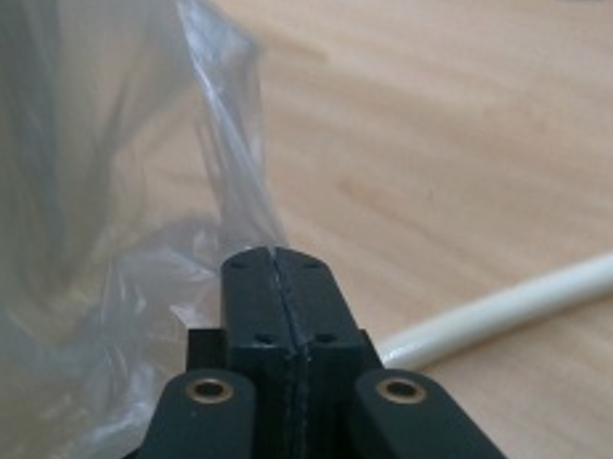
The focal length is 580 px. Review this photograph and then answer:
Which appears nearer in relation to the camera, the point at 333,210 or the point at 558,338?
the point at 558,338

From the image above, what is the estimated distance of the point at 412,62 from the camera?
0.235 meters

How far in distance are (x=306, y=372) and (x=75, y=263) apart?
0.357ft

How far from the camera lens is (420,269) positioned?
184 millimetres

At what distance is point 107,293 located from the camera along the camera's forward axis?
6.28 inches

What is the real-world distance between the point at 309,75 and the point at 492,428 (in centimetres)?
14.3

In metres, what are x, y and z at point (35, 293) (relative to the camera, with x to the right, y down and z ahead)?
(-0.080, 0.019, 0.161)

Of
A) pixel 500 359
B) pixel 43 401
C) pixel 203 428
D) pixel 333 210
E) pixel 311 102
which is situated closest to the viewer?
pixel 203 428

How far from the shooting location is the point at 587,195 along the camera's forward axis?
0.660ft

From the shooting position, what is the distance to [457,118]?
0.720ft

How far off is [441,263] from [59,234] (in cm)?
11.7

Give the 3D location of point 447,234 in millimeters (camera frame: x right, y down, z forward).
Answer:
(43, 2, 191)

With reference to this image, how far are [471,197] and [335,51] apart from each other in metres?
0.084

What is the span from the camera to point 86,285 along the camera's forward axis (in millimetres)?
162

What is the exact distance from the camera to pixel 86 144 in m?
0.170

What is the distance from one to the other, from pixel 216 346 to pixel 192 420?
0.075 ft

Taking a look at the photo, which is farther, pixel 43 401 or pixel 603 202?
pixel 603 202

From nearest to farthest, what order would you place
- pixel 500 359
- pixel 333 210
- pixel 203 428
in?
pixel 203 428 → pixel 500 359 → pixel 333 210

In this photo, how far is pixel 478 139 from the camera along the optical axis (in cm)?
21.4

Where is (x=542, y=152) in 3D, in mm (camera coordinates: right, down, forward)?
(79, -26, 211)

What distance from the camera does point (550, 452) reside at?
15.5 centimetres

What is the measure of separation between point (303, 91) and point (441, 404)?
0.570ft

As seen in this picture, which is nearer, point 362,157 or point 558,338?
point 558,338
